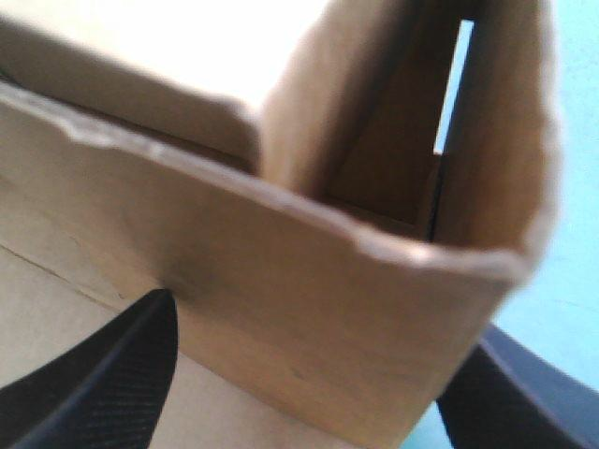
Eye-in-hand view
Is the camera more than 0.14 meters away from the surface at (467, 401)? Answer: No
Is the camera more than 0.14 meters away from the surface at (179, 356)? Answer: Yes
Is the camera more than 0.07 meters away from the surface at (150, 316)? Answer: Yes
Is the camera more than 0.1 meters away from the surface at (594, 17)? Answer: Yes
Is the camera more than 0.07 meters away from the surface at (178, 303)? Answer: Yes
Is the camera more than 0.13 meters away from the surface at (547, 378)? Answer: No
